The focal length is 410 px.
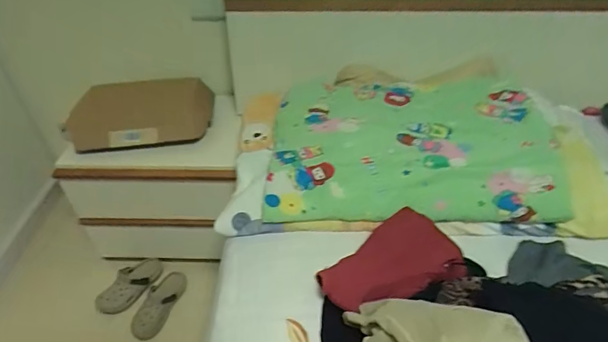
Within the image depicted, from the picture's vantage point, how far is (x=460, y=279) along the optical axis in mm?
772

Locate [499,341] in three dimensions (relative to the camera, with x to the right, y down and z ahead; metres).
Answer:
(0.257, 0.224, 0.540)

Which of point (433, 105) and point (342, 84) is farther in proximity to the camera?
point (342, 84)

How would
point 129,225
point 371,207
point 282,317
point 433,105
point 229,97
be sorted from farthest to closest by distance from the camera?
point 229,97 → point 129,225 → point 433,105 → point 371,207 → point 282,317

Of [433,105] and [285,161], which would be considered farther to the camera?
[433,105]

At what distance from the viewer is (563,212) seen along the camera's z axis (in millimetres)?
855

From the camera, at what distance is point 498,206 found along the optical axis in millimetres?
867

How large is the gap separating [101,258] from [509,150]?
4.392ft

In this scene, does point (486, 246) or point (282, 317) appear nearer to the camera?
point (282, 317)

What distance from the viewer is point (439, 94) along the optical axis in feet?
3.518

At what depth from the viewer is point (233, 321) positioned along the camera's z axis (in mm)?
806

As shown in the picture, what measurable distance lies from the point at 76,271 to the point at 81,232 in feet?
0.407

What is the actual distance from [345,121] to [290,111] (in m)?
0.141

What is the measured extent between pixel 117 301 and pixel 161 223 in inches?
11.59

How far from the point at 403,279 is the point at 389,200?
0.623 ft

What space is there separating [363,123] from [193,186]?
1.779ft

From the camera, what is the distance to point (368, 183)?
0.913 m

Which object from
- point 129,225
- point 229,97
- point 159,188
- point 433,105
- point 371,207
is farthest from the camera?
point 229,97

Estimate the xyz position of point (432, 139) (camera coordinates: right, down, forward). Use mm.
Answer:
(308, -76, 990)

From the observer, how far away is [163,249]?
1.425m

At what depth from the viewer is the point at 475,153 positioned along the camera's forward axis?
940 mm

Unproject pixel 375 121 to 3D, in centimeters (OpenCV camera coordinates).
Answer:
(17.9, -12.4, 103.2)

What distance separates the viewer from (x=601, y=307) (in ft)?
2.279
